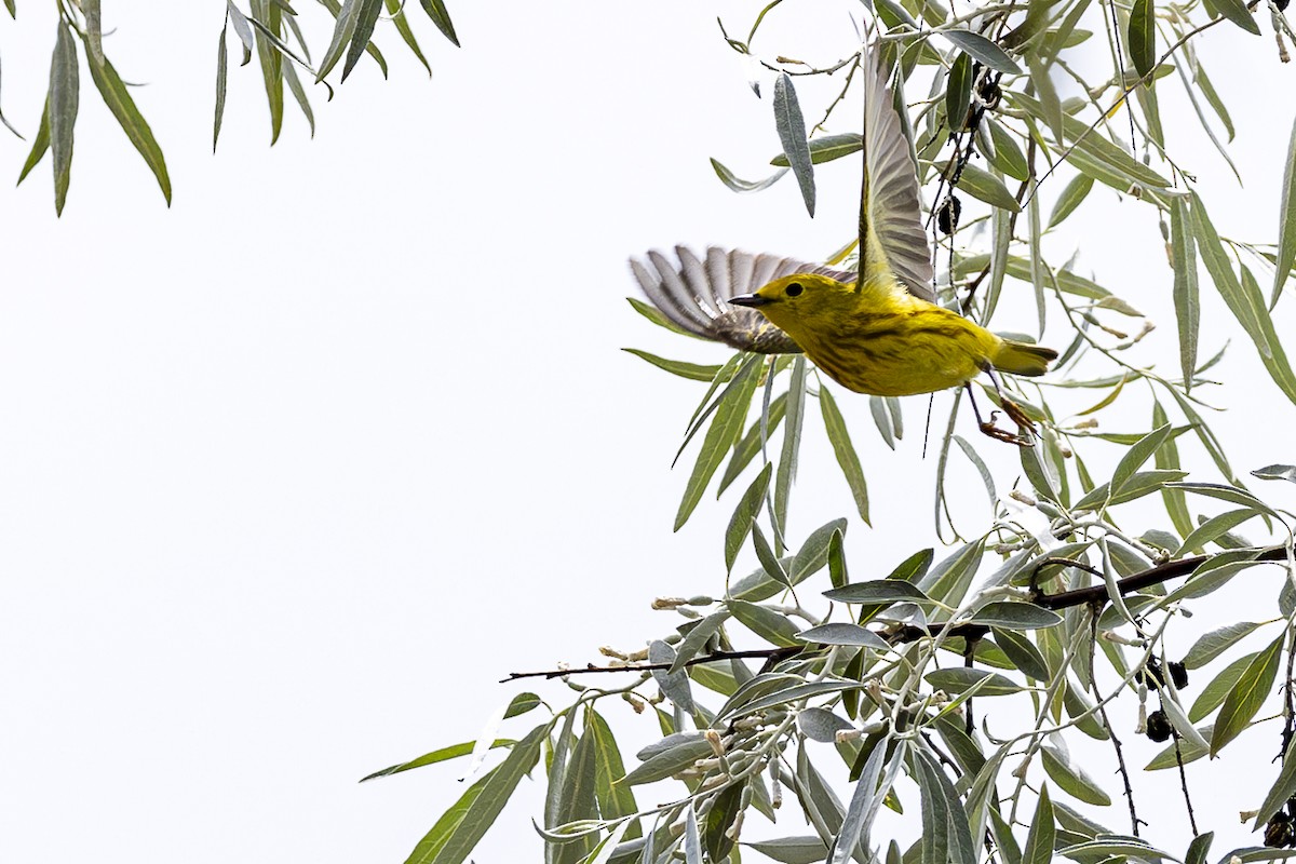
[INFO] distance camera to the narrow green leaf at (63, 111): 80.5 cm.
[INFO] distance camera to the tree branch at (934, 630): 67.2 cm.
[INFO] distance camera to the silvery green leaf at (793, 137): 63.6 cm.
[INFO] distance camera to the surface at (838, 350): 74.4 cm.
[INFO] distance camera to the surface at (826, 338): 74.2 cm.
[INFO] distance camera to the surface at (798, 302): 75.2 cm.
